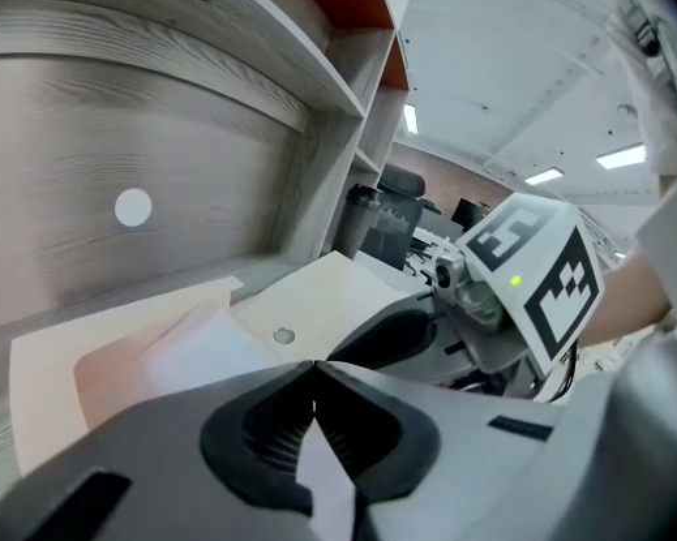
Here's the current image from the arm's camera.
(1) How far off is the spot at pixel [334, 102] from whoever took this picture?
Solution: That's 26.9 centimetres.
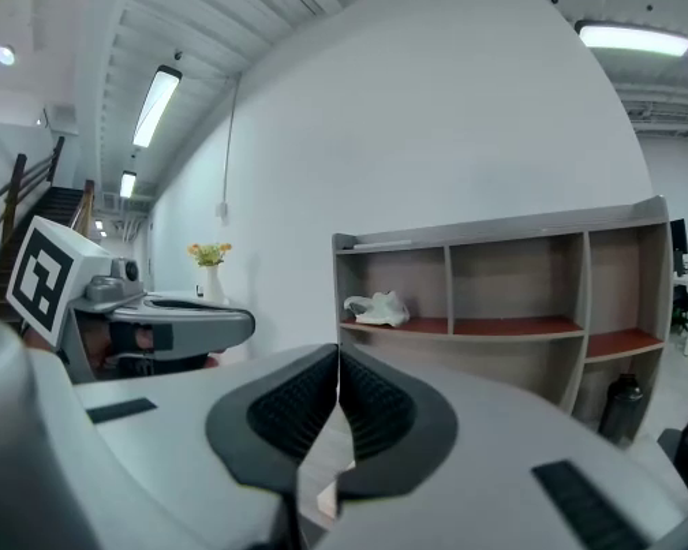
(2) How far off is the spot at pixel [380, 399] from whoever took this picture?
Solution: That's 7.7 centimetres.
